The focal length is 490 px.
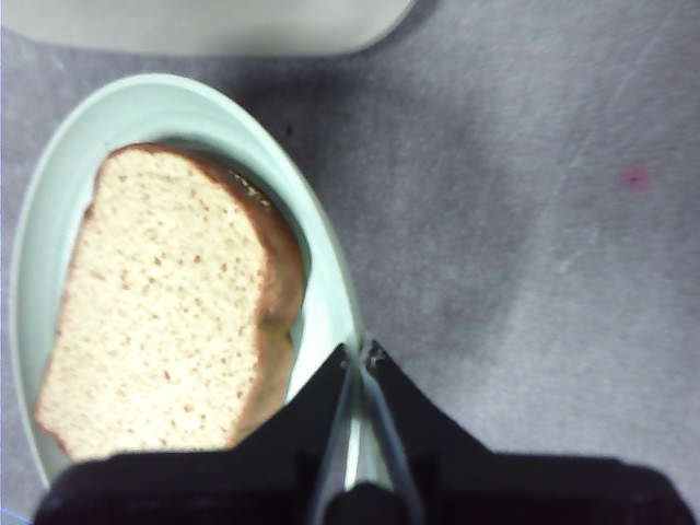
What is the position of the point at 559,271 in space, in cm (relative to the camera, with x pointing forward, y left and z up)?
(21.4, -8.7, -0.5)

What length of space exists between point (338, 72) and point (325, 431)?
201 mm

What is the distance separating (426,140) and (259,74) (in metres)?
0.096

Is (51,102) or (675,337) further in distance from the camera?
(51,102)

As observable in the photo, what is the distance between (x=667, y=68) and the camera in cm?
20.2

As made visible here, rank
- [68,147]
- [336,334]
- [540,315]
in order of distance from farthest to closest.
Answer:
1. [540,315]
2. [68,147]
3. [336,334]

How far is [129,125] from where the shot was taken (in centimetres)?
18.3

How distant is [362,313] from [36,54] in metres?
0.260

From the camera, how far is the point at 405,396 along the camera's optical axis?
10.0cm

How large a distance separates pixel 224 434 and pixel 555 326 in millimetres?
142

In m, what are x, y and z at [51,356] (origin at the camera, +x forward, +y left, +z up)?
(0.199, 0.123, -0.038)

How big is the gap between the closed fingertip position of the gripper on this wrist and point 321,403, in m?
0.039

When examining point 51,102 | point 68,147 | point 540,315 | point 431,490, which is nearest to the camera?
point 431,490

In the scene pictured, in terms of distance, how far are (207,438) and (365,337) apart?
0.240 feet

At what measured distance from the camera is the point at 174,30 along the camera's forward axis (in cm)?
21.5

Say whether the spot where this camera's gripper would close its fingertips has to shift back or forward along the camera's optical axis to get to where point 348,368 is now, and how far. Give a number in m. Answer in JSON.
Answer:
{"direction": "back", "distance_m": 0.020}

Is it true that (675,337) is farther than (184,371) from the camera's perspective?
Yes

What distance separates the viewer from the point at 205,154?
16.8 centimetres

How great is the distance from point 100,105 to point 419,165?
13.3 centimetres

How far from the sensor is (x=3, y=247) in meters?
0.305

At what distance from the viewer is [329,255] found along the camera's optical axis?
12.4 cm

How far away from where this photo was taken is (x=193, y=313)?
0.537 feet

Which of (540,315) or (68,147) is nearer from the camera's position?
(68,147)

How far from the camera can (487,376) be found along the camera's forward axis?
22.3cm

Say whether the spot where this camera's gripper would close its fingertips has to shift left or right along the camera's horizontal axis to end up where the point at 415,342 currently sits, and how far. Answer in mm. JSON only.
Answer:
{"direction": "right", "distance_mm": 27}

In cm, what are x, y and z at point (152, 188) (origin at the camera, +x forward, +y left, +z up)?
(16.5, 6.9, 2.4)

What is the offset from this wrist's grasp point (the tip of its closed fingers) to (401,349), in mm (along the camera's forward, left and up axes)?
(101, -21, -16)
